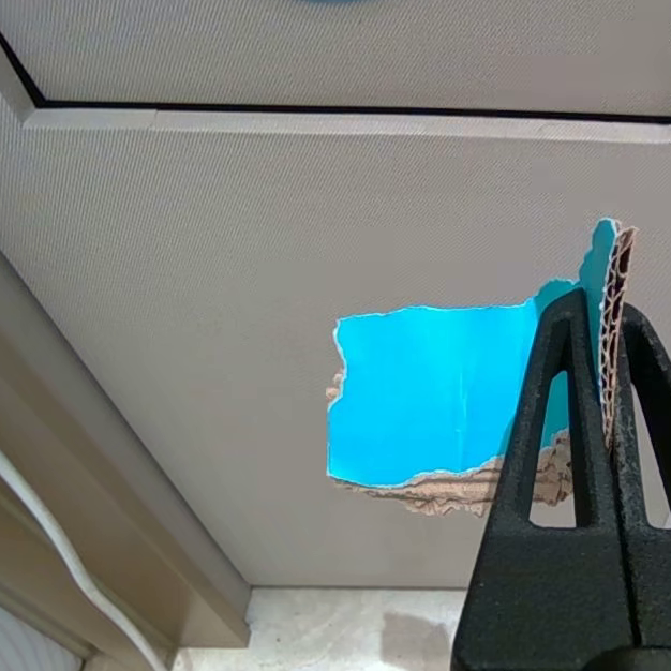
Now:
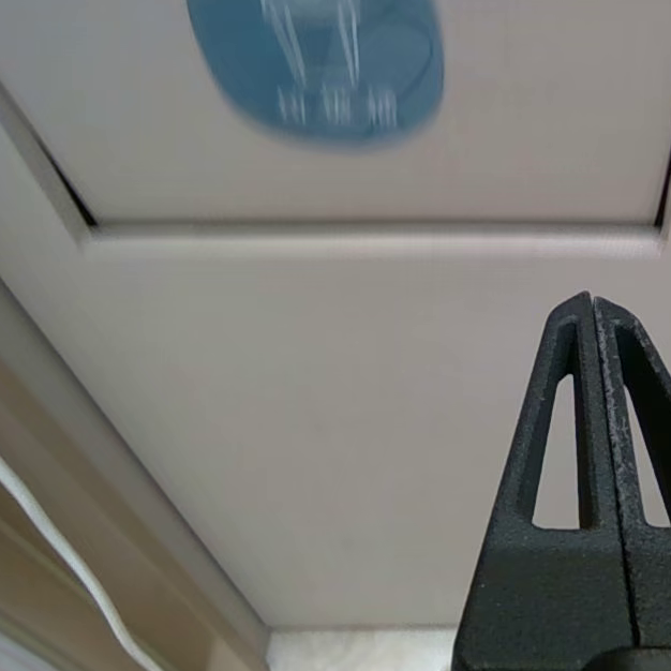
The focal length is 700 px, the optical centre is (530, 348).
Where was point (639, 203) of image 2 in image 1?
[663, 93]
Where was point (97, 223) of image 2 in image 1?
[45, 102]
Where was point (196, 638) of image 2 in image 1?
[173, 595]
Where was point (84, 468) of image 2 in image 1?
[40, 395]
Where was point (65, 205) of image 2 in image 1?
[5, 75]
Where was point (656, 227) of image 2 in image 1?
out of view
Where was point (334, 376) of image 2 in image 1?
[317, 296]
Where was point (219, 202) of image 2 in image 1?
[184, 78]
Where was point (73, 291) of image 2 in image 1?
[20, 184]
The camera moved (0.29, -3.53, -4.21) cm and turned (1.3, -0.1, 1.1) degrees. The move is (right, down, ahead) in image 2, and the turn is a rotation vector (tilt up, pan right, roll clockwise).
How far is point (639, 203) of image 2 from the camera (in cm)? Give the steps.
In image 1: (663, 93)
Lens distortion: small
Corrected for the turn = (663, 93) rotated by (-1.3, 0.1, -1.1) degrees = (658, 108)
Parallax in y = 108 - 203 = -95 px
Pixels from centre = 108 - 348 = -240 px
Depth = (focal length · move down - pixels from centre · move ahead) / parallax = (700 · (-3.53) - (-240) · (-4.21)) / (-95) = (-2471 - 1010.4) / (-95) = -3481.4 / (-95) = 36.6 cm
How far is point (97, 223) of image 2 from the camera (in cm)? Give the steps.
In image 1: (45, 102)
Lens distortion: small
Corrected for the turn = (45, 102) rotated by (-1.3, 0.1, -1.1) degrees = (46, 129)
Parallax in y = 129 - 223 = -94 px
Pixels from centre = 129 - 348 = -219 px
Depth = (focal length · move down - pixels from centre · move ahead) / parallax = (700 · (-3.53) - (-219) · (-4.21)) / (-94) = (-2471 - 921.99) / (-94) = -3392.99 / (-94) = 36.1 cm
